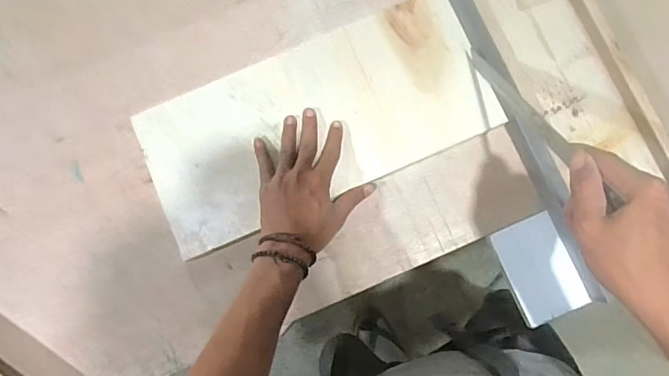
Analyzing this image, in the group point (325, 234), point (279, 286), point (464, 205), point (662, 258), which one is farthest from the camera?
point (464, 205)

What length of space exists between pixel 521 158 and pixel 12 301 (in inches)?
26.06

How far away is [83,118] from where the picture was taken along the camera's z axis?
629mm

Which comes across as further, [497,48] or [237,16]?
[237,16]

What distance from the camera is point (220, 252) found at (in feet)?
1.921

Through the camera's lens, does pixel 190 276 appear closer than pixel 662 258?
No

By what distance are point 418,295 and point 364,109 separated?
98.0 cm

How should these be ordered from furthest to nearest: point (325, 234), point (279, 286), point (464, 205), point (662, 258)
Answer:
point (464, 205)
point (325, 234)
point (279, 286)
point (662, 258)

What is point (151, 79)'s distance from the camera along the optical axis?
628mm

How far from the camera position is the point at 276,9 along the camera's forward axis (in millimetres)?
629

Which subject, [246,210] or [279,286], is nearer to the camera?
[279,286]

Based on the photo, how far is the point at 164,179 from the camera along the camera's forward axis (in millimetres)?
589

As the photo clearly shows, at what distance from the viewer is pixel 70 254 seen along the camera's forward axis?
621 mm

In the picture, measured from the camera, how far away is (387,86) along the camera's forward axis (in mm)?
595

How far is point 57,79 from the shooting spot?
0.631 meters

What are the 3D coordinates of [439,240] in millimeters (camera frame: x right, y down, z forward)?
(130, 65, 577)

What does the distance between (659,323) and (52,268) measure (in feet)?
2.154

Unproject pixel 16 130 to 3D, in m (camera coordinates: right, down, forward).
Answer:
(-0.398, -0.072, 0.628)

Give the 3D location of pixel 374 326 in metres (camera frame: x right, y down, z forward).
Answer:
(0.124, 0.420, 1.430)

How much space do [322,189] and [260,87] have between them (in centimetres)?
16.7

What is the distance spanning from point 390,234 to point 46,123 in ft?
1.500

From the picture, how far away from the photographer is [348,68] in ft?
1.956

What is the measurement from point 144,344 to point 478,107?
19.76 inches
